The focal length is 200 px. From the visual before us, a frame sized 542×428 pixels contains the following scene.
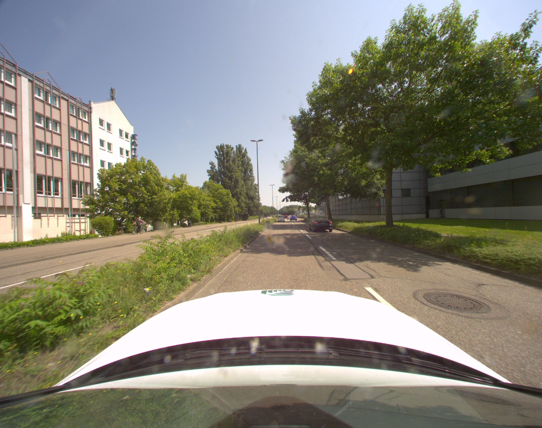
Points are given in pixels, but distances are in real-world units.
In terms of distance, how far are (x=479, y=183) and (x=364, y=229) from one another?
14746 mm

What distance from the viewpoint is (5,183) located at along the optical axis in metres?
18.6

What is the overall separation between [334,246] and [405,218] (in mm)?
22344

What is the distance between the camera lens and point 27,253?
10.6 metres

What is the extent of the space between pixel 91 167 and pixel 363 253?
34380 millimetres

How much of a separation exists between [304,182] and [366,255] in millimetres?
21810

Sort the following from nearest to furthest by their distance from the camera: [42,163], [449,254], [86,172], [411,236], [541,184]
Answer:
[449,254] → [411,236] → [541,184] → [42,163] → [86,172]

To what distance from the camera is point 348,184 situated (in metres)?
26.7

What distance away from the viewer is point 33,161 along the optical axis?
20.7m

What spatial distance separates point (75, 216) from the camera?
25.2m

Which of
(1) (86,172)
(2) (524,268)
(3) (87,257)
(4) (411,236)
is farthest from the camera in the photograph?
(1) (86,172)

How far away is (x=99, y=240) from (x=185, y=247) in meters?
16.6

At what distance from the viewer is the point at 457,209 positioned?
73.0 ft

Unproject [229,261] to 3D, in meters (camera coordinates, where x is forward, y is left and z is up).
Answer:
(6.62, 1.49, -1.58)

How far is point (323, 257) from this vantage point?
7.69 meters

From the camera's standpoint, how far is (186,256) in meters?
5.06

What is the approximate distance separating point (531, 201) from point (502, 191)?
2.14 metres

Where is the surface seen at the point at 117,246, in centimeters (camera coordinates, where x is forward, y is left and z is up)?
(1316, 1019, -218)

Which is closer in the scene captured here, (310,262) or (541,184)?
(310,262)

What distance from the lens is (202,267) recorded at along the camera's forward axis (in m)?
5.11

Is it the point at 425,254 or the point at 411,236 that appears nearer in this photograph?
the point at 425,254

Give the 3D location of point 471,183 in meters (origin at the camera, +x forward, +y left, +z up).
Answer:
(20.31, -19.72, 2.92)

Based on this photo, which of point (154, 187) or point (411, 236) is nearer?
point (411, 236)
